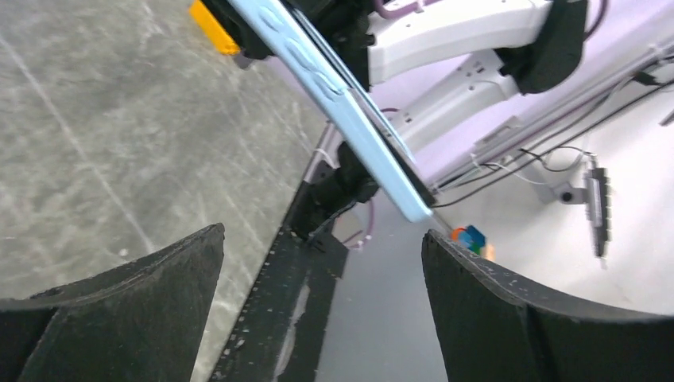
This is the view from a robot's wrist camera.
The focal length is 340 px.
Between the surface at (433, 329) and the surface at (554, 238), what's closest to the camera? Between the surface at (554, 238) and the surface at (433, 329), the nearer to the camera turns out to be the surface at (433, 329).
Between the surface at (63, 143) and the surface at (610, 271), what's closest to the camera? Between the surface at (610, 271) and the surface at (63, 143), the nearer to the camera turns out to be the surface at (63, 143).
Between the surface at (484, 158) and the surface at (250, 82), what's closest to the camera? Between the surface at (250, 82) and the surface at (484, 158), the nearer to the camera turns out to be the surface at (250, 82).
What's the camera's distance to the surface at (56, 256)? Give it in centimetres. The surface at (56, 256) is at a depth of 28.7 cm.
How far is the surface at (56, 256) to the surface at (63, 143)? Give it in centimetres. The segment joining the surface at (56, 256) and the surface at (63, 143) has a length of 12.1 cm.
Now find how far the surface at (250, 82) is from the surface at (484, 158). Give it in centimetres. Between the surface at (484, 158) and the surface at (250, 82), the distance is 52.8 cm.
